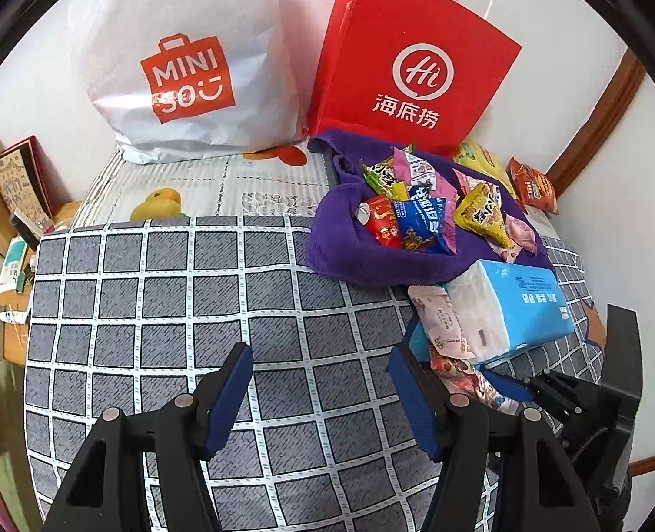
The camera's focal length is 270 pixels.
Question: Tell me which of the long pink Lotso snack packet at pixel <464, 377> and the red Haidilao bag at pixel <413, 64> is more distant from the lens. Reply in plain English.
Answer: Between the long pink Lotso snack packet at pixel <464, 377> and the red Haidilao bag at pixel <413, 64>, the one lying at greater depth is the red Haidilao bag.

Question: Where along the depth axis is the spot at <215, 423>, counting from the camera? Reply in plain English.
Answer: Looking through the camera, the spot at <215, 423> is about 66 millimeters away.

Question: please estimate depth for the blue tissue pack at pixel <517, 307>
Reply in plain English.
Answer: The range from the camera to the blue tissue pack at pixel <517, 307> is 189 millimeters.

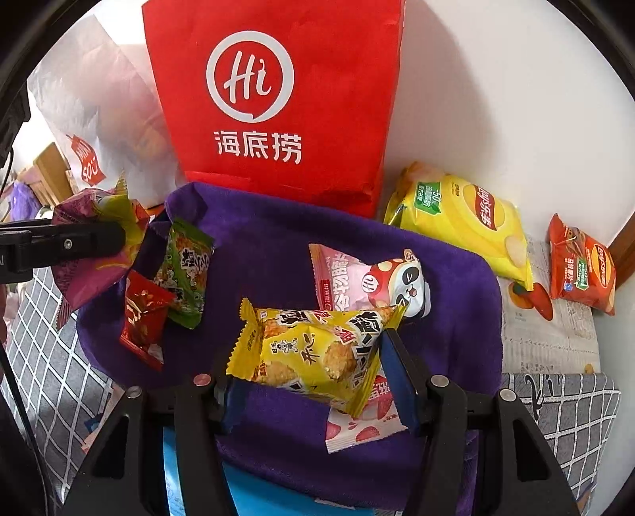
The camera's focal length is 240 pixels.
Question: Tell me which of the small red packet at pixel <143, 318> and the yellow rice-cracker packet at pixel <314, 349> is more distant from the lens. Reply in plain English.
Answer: Between the small red packet at pixel <143, 318> and the yellow rice-cracker packet at pixel <314, 349>, the one lying at greater depth is the small red packet.

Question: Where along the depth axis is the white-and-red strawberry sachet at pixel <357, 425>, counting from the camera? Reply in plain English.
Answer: Looking through the camera, the white-and-red strawberry sachet at pixel <357, 425> is about 131 millimeters away.

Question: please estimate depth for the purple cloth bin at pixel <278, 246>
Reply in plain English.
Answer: The range from the camera to the purple cloth bin at pixel <278, 246> is 229 millimeters.

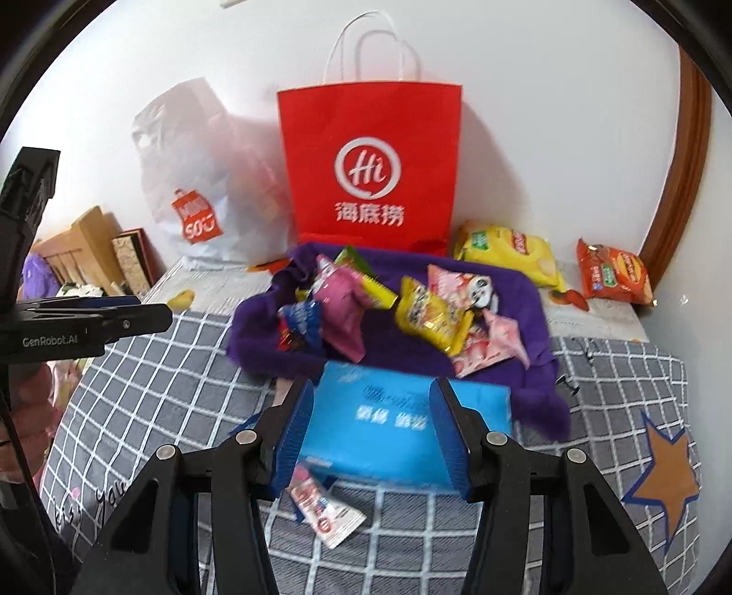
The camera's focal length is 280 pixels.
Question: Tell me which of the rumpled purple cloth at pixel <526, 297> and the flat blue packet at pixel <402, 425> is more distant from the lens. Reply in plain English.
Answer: Between the rumpled purple cloth at pixel <526, 297> and the flat blue packet at pixel <402, 425>, the one lying at greater depth is the rumpled purple cloth.

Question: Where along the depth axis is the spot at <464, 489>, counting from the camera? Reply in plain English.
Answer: Looking through the camera, the spot at <464, 489> is about 63 millimeters away.

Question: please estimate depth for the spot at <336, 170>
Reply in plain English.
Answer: The range from the camera to the spot at <336, 170> is 335 millimeters.

